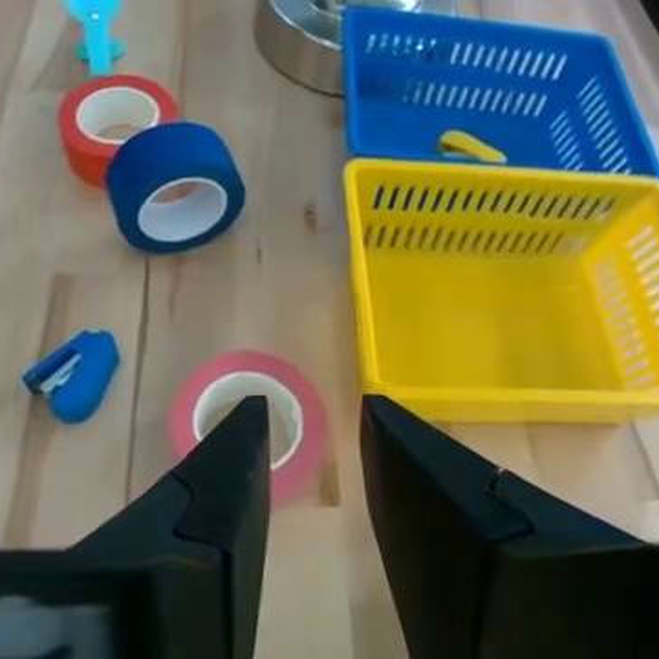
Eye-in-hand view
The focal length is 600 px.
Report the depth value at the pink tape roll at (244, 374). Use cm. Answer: 24.3 cm
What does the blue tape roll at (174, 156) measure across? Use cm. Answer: 5.7 cm
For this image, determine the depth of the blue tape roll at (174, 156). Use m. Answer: 0.253 m
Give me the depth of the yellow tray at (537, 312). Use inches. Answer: 11.9 in
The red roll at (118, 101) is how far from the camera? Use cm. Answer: 32.0 cm
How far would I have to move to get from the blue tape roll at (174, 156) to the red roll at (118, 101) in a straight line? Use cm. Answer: 9.3 cm
